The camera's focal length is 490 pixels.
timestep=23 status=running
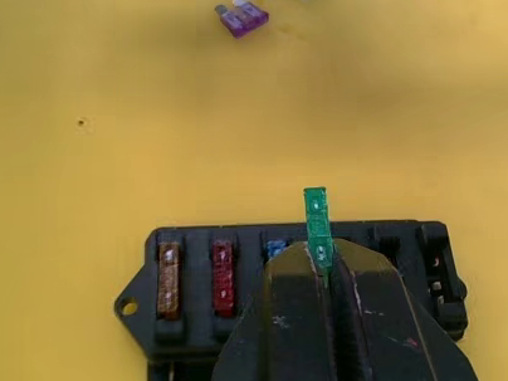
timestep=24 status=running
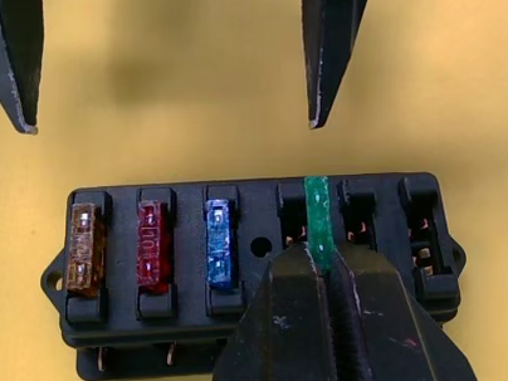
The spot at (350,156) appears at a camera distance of 0.148 m.
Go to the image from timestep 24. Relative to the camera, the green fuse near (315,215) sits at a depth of 0.102 m.
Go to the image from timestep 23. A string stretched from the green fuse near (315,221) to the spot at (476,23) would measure 0.166 m.
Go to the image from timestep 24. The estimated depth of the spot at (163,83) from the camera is 0.157 m.
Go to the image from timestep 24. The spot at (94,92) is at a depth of 0.156 m.
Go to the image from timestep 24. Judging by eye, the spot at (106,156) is 0.148 m from the camera.
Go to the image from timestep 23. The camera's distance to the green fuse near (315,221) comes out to 0.099 m.
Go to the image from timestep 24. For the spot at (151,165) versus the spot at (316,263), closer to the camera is the spot at (316,263).
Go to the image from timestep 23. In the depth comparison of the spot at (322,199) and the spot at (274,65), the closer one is the spot at (322,199).
